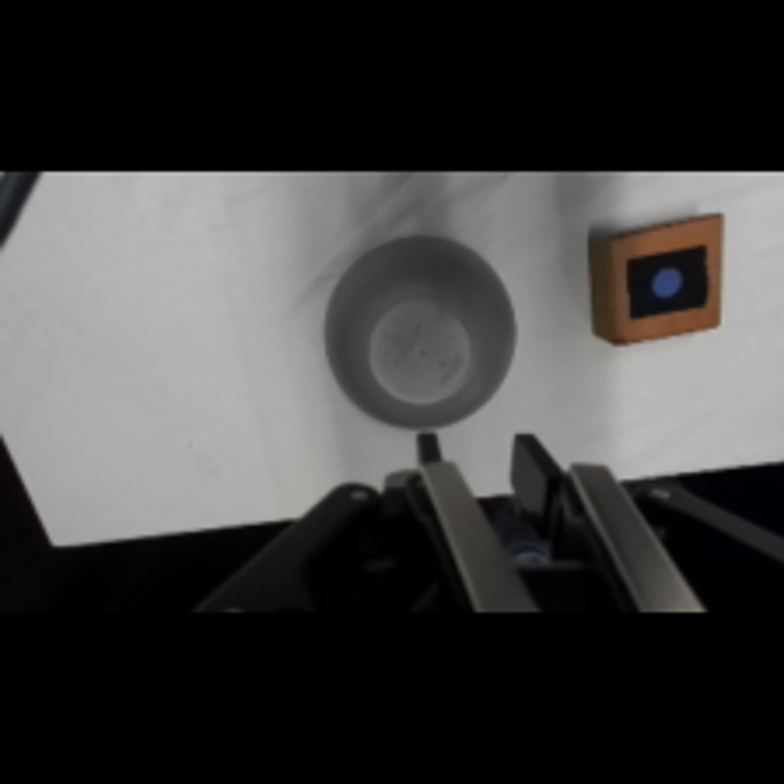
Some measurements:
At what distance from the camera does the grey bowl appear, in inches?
around 13.4 inches
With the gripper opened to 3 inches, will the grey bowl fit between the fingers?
no
